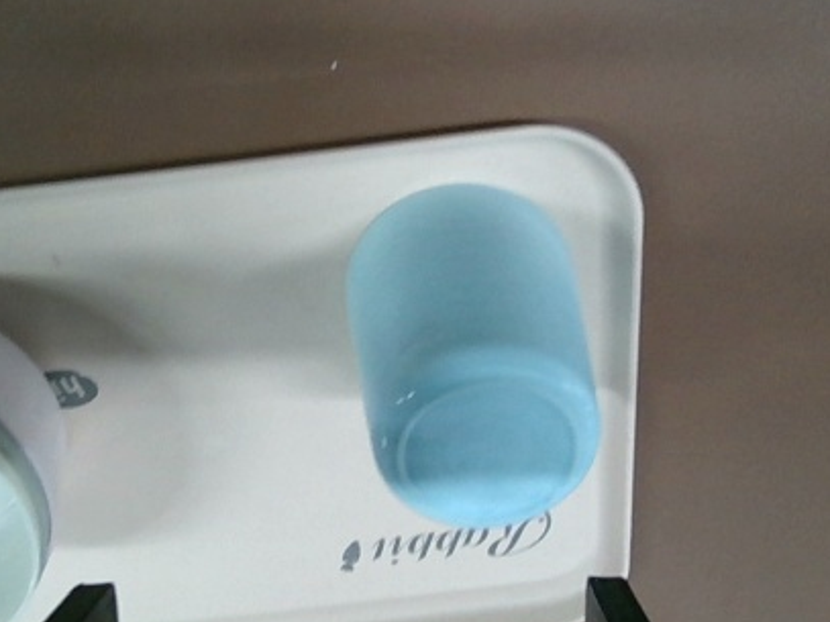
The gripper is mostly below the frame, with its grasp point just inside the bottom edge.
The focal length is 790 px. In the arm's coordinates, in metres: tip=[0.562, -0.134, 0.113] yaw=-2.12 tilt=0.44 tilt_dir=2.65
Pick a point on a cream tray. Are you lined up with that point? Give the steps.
Cream tray: pixel (235, 235)
Where the gripper would land: (363, 322)
Error right in the picture ~ -0.040 m
Error up in the picture ~ 0.027 m
Picture right, in the arm's axes = (cos(yaw), sin(yaw)) = (cos(-2.12), sin(-2.12)) = (-0.522, -0.853)
Picture up, in the arm's axes = (-sin(yaw), cos(yaw)) = (0.853, -0.522)
Move = error right * picture right + error up * picture up = -0.040 * (-0.522, -0.853) + 0.027 * (0.853, -0.522) = (0.044, 0.020) m
Goal = tip + move = (0.562, -0.134) + (0.044, 0.020) = (0.606, -0.114) m
Distance to move = sqrt(0.044**2 + 0.020**2) = 0.048 m
Lined up (within 0.02 m)? 0.048 >= 0.02, so no
